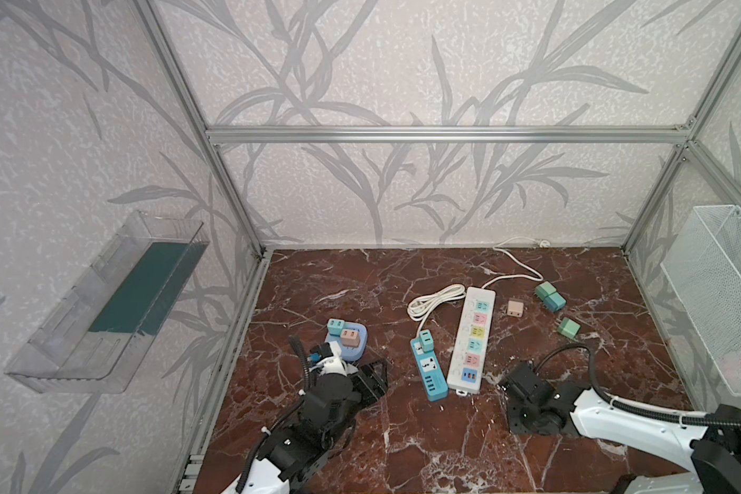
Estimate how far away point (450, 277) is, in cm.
117.4
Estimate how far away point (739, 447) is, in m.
0.486
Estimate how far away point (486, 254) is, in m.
1.241
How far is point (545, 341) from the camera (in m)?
1.036
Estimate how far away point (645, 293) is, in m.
1.191
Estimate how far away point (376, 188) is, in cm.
112.8
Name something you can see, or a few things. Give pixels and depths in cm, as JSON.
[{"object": "teal cube plug", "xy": [335, 326], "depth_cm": 97.2}, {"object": "long white strip cable", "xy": [495, 249], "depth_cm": 123.1}, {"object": "green double cube plug", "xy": [551, 297], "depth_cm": 109.0}, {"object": "aluminium cage frame", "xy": [212, 136], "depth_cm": 96.4}]
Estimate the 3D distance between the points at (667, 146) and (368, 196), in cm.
82.1
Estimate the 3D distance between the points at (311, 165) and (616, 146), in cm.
82.1
